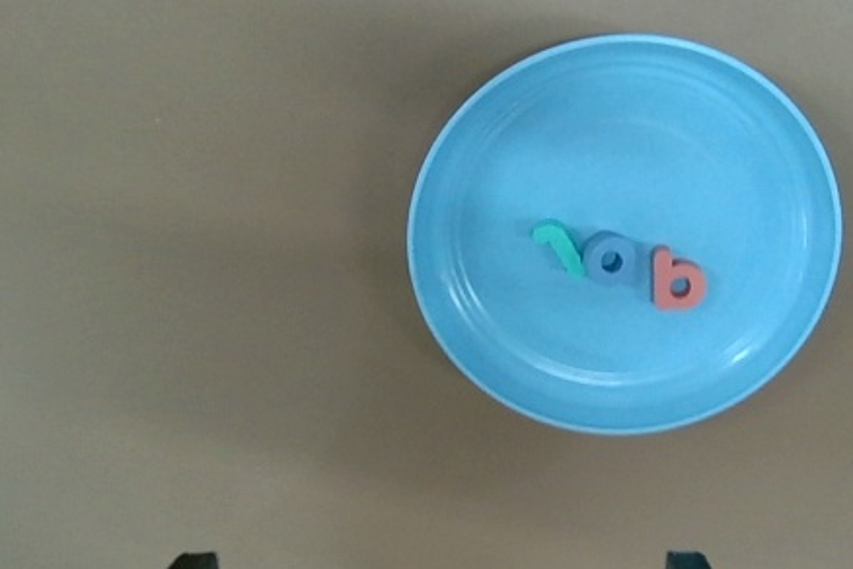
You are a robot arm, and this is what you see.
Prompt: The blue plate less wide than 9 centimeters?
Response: no

